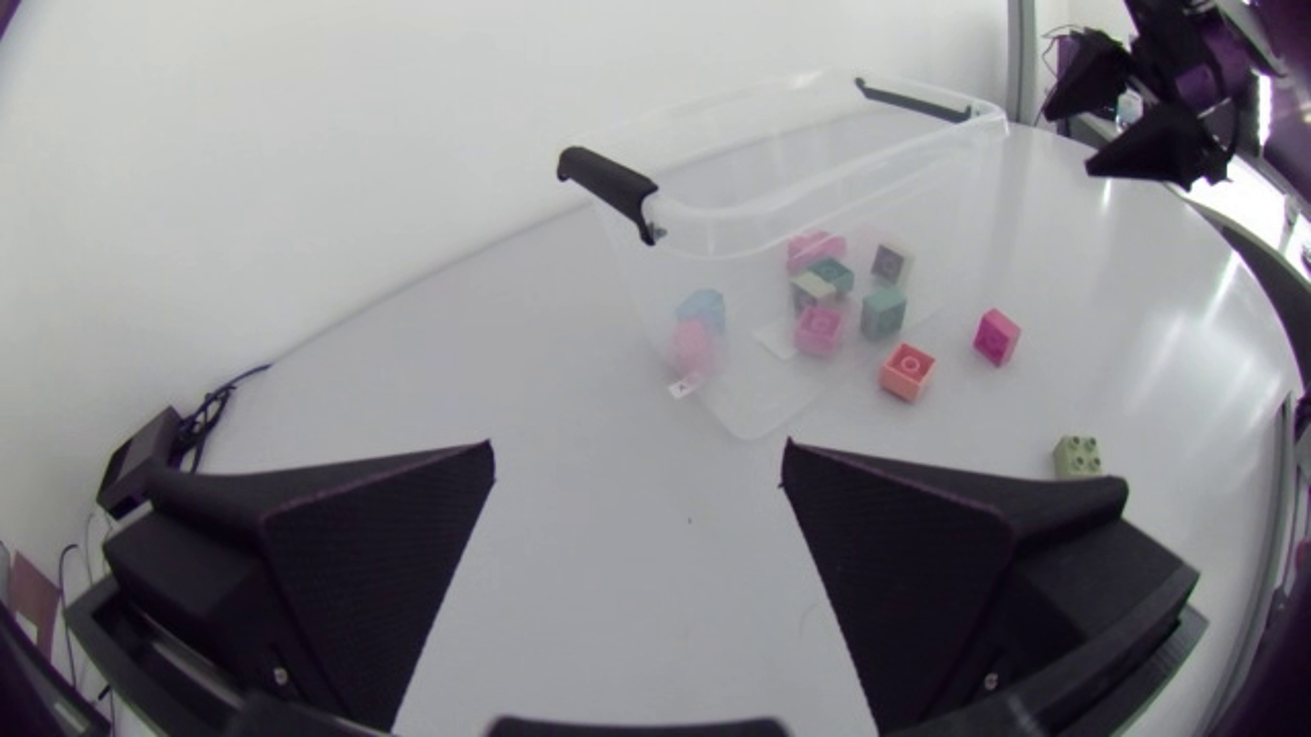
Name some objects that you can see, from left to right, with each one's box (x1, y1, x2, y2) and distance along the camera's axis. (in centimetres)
1. clear plastic bin: [557, 72, 1008, 438], 16.5 cm
2. pink toy block: [674, 319, 715, 377], 27.6 cm
3. pink toy block: [787, 231, 848, 276], 20.8 cm
4. teal toy block: [791, 270, 838, 313], 22.6 cm
5. pink toy block: [795, 305, 842, 358], 25.6 cm
6. teal toy block: [807, 258, 854, 297], 23.7 cm
7. teal toy block: [860, 287, 907, 342], 28.8 cm
8. pink toy block: [879, 342, 936, 401], 28.0 cm
9. pink toy block: [973, 309, 1020, 366], 27.4 cm

